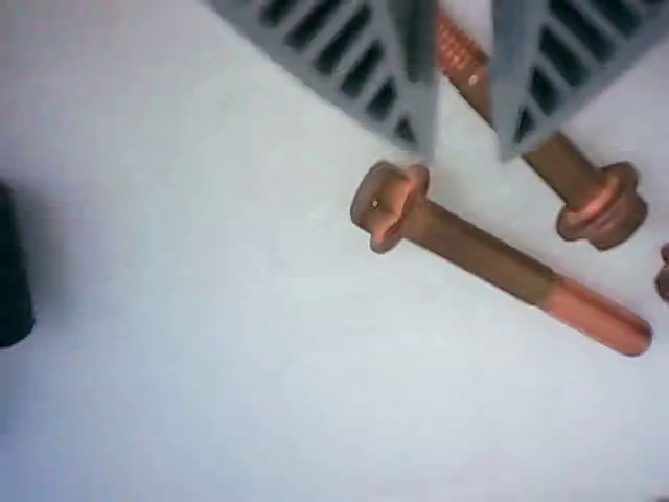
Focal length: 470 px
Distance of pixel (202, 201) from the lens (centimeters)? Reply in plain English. The distance between the lens and pixel (202, 201) is 25.0 cm.
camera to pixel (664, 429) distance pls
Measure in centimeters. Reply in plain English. The range from the camera to pixel (664, 429) is 19.1 cm.
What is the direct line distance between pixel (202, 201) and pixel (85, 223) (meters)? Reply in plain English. The distance from pixel (202, 201) to pixel (85, 223) is 0.061 m.
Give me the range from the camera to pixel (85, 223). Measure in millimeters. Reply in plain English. From where the picture was taken, pixel (85, 223) is about 246 mm away.
